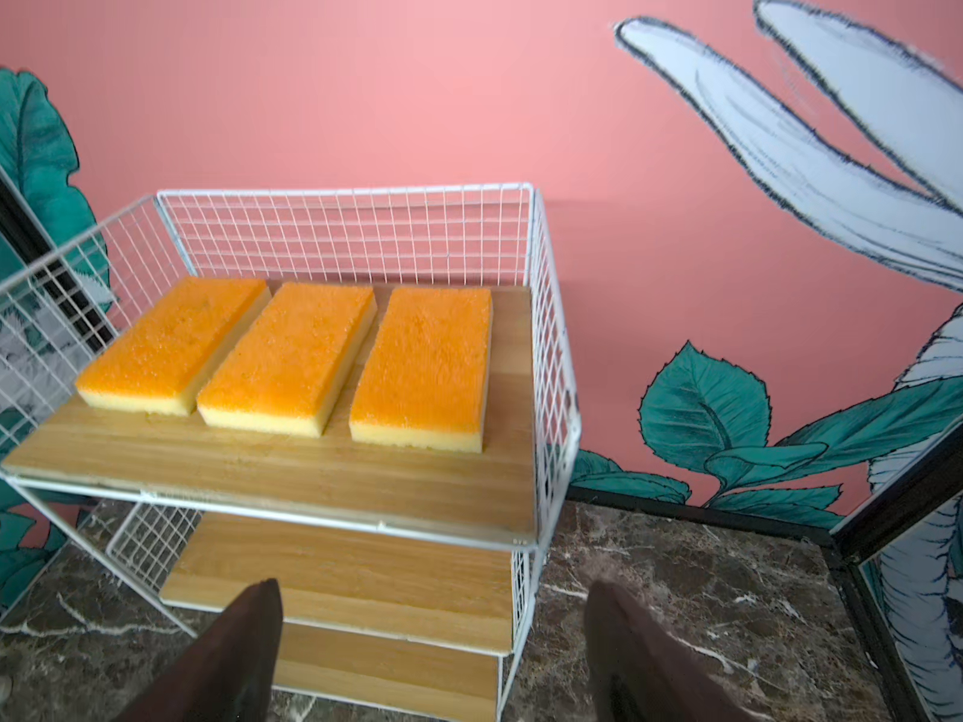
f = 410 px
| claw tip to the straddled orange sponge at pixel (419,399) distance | 0.124 m |
